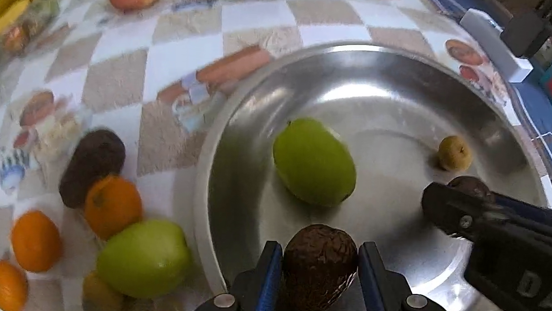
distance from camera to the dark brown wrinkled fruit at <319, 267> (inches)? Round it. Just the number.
4
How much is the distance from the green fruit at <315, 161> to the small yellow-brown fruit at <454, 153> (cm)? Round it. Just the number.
10
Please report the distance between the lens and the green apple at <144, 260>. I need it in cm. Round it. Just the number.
10
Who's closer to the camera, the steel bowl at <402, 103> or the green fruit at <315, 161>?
green fruit
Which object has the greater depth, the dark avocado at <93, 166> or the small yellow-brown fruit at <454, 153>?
small yellow-brown fruit
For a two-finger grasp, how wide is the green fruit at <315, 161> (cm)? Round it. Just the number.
5
